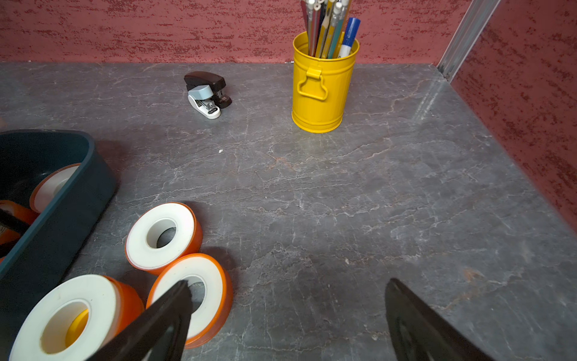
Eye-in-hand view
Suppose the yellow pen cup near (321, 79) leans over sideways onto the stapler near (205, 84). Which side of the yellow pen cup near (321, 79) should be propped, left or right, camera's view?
left

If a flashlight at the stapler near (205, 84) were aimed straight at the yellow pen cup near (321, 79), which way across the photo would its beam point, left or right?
right

